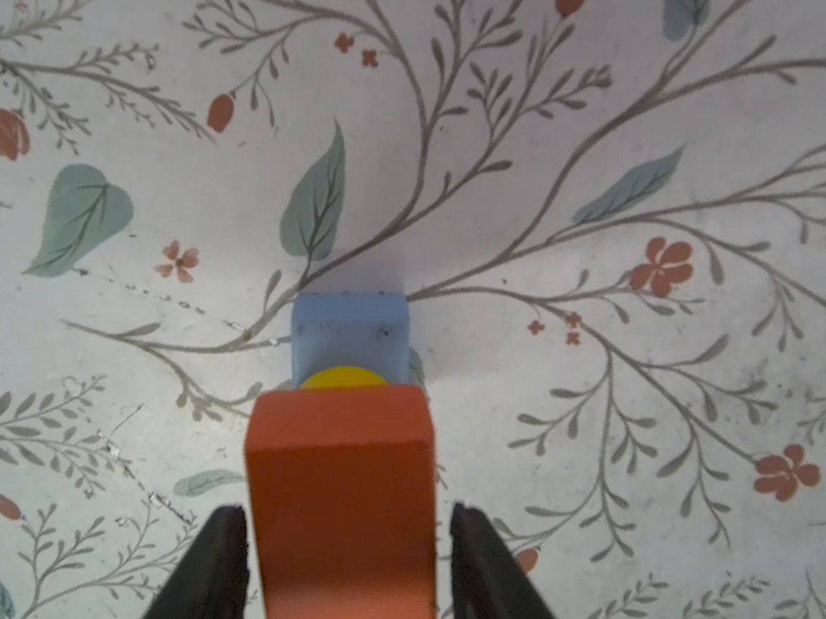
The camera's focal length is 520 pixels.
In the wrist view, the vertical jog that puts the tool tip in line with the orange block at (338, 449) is 26 mm up.
